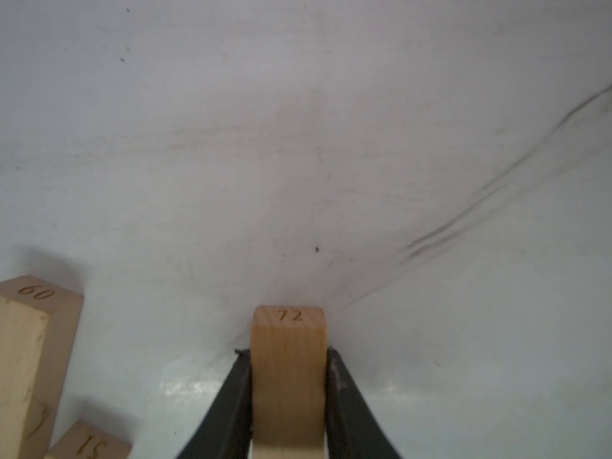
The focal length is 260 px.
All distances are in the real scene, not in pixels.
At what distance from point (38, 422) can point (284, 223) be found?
116mm

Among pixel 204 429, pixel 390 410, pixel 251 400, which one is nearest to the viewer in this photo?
pixel 204 429

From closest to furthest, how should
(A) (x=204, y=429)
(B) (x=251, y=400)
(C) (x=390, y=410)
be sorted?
(A) (x=204, y=429), (B) (x=251, y=400), (C) (x=390, y=410)

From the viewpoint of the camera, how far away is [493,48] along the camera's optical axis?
0.087 m

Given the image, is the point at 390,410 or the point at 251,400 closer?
the point at 251,400

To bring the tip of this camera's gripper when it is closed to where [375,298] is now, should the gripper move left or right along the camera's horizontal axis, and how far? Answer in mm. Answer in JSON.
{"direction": "right", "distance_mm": 33}

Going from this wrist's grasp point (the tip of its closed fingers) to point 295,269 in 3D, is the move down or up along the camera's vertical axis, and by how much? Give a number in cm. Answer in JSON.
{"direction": "up", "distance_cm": 3.3}

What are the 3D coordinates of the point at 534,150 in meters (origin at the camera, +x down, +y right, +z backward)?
(-0.025, 0.077, -0.092)

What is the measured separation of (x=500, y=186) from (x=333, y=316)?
0.237ft

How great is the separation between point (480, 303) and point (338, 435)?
6.6 cm

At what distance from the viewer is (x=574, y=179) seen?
0.309 ft

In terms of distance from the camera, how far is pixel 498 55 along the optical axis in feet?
0.287

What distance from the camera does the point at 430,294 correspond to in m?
0.098

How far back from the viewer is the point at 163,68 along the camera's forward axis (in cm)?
8.4

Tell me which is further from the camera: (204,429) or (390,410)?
(390,410)

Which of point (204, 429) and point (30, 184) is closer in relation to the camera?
point (204, 429)

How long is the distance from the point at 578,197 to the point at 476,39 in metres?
0.061

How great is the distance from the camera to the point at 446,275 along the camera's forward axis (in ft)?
0.319

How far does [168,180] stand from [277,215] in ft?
0.134

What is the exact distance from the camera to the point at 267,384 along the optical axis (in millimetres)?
84

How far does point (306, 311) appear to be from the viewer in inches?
3.69

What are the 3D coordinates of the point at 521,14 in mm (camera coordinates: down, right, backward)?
(-66, 70, -86)

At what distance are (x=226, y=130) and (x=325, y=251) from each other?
54mm

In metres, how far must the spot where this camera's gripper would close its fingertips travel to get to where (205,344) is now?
0.031

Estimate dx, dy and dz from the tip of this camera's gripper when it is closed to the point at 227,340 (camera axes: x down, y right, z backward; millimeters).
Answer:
(-7, -22, -2)

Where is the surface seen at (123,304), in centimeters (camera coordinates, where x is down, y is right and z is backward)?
(2.7, -7.0, -9.5)

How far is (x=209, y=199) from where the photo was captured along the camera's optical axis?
3.55 inches
